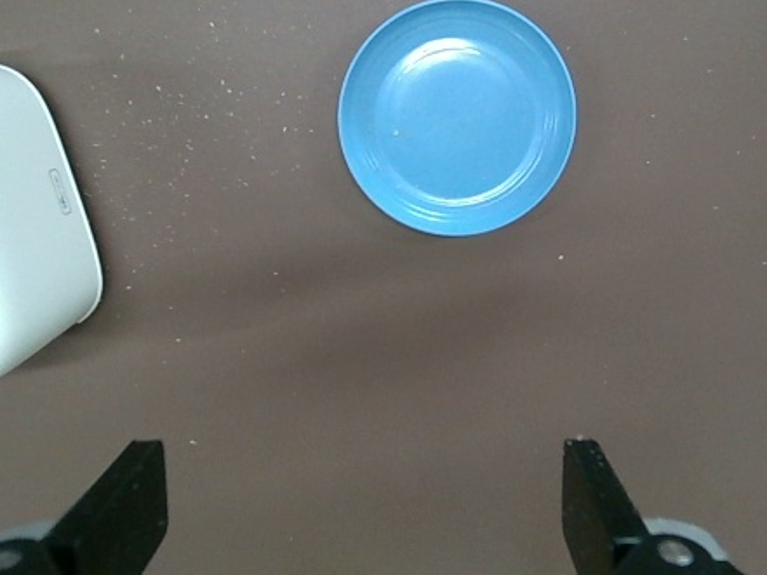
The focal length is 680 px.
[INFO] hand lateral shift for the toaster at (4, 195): 271 millimeters left
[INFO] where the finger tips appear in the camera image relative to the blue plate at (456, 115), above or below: below
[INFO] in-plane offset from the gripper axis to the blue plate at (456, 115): 50 millimeters right, then 98 millimeters up
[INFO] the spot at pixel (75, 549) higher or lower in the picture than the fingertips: lower
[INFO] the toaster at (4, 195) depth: 463 millimeters
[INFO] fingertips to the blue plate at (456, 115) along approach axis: 421 millimeters
